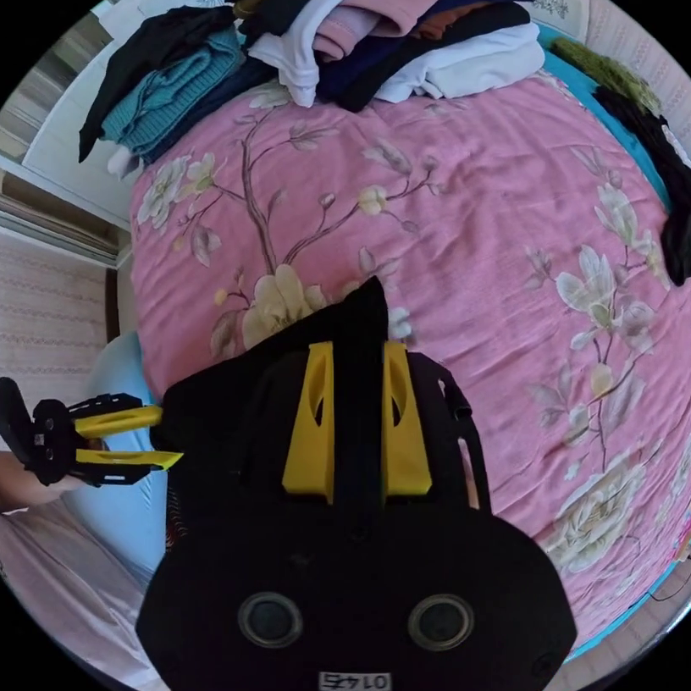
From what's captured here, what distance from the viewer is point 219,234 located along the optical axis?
0.688ft

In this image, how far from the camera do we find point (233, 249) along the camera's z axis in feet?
0.672

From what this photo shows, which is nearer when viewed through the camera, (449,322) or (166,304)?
(449,322)

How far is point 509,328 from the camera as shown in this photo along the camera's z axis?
0.166m

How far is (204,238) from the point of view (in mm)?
215

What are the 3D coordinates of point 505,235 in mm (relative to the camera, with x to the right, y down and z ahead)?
(140, -97, 166)

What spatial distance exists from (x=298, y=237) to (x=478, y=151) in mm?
206

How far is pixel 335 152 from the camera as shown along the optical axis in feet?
0.622

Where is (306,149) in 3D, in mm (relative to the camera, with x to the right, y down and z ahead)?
(-43, -203, 195)

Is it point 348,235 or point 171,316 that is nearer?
point 348,235

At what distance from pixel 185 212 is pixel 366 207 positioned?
0.218 meters

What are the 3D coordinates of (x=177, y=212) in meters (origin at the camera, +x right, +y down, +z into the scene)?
(-0.212, -0.164, 0.226)

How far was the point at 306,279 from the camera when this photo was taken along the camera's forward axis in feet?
0.616

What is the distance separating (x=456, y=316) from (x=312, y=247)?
13.0 cm

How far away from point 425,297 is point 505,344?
0.257 feet

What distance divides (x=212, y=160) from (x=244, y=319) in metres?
0.224

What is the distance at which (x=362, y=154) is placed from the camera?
0.608 feet

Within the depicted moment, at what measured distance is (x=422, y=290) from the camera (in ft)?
0.576

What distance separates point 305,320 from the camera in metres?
0.183

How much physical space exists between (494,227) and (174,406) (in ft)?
1.146

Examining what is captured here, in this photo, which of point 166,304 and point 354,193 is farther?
point 166,304
